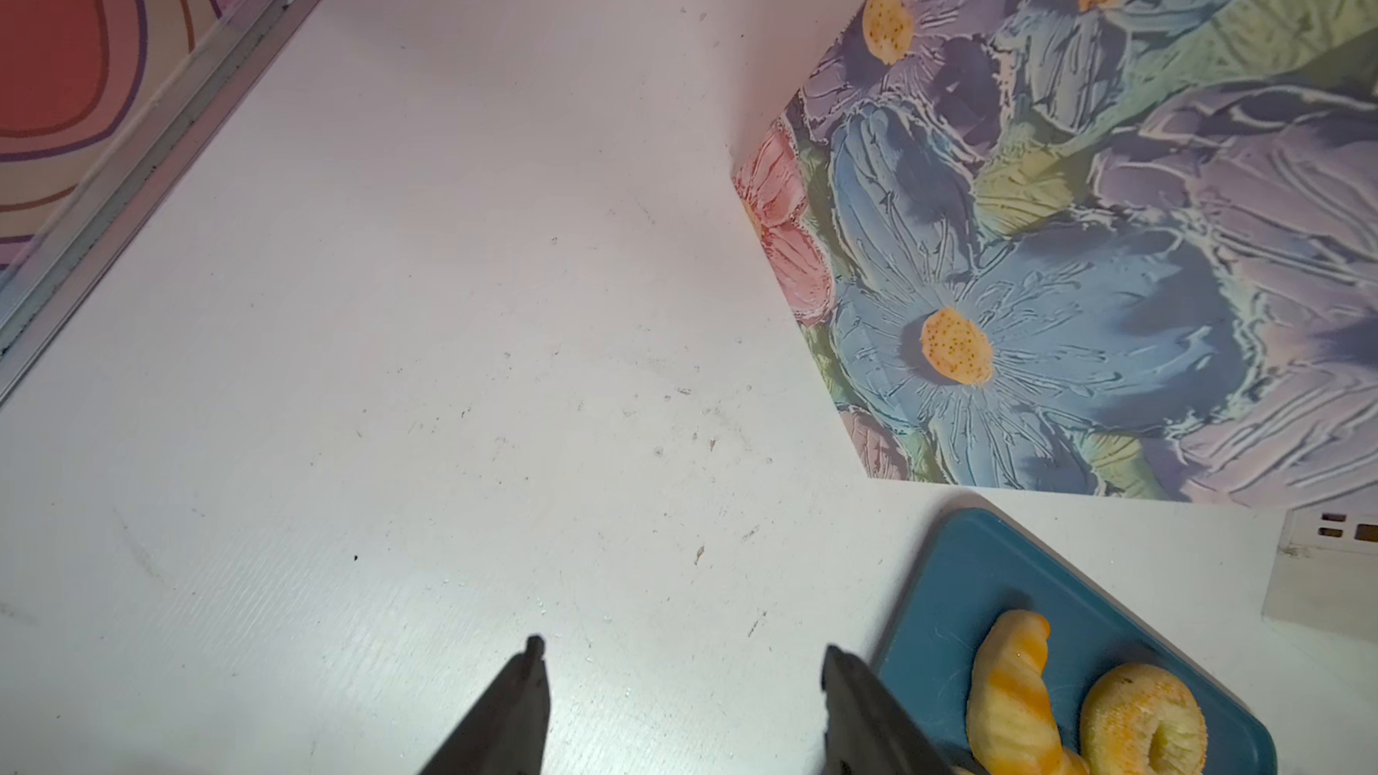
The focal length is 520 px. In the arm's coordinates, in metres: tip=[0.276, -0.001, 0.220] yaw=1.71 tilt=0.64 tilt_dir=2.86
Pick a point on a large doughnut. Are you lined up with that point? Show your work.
Large doughnut: at (1146, 740)
Going straight down, the gripper lands at: (574, 530)
Offset right in the image ~ 0.380 m
Offset up in the image ~ -0.143 m
Image right, in the arm's axes = (cos(yaw), sin(yaw)) = (cos(1.71), sin(1.71)) = (-0.139, 0.990)
Image up, in the arm's axes = (-sin(yaw), cos(yaw)) = (-0.990, -0.139)
Move = offset right * image right + offset up * image up = 0.380 * (-0.139, 0.990) + (-0.143) * (-0.990, -0.139) = (0.089, 0.396) m
New position = tip + move = (0.276, -0.001) + (0.089, 0.396) = (0.365, 0.395) m
Length of the move = sqrt(0.089**2 + 0.396**2) = 0.406 m
Lined up (within 0.02 m)? 0.406 >= 0.02, so no
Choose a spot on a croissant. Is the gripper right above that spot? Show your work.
Croissant: at (1012, 733)
Going straight down, the gripper lands at: (574, 530)
Offset right in the image ~ 0.265 m
Offset up in the image ~ -0.123 m
Image right, in the arm's axes = (cos(yaw), sin(yaw)) = (cos(1.71), sin(1.71)) = (-0.139, 0.990)
Image up, in the arm's axes = (-sin(yaw), cos(yaw)) = (-0.990, -0.139)
Move = offset right * image right + offset up * image up = 0.265 * (-0.139, 0.990) + (-0.123) * (-0.990, -0.139) = (0.085, 0.279) m
New position = tip + move = (0.276, -0.001) + (0.085, 0.279) = (0.361, 0.278) m
Length of the move = sqrt(0.085**2 + 0.279**2) = 0.292 m
Lined up (within 0.02 m)? 0.292 >= 0.02, so no
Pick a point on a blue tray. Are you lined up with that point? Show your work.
Blue tray: at (987, 574)
Going straight down, the gripper lands at: (574, 530)
Offset right in the image ~ 0.283 m
Offset up in the image ~ -0.040 m
Image right, in the arm's axes = (cos(yaw), sin(yaw)) = (cos(1.71), sin(1.71)) = (-0.139, 0.990)
Image up, in the arm's axes = (-sin(yaw), cos(yaw)) = (-0.990, -0.139)
Move = offset right * image right + offset up * image up = 0.283 * (-0.139, 0.990) + (-0.040) * (-0.990, -0.139) = (0.000, 0.286) m
New position = tip + move = (0.276, -0.001) + (0.000, 0.286) = (0.276, 0.285) m
Length of the move = sqrt(0.000**2 + 0.286**2) = 0.286 m
Lined up (within 0.02 m)? 0.286 >= 0.02, so no
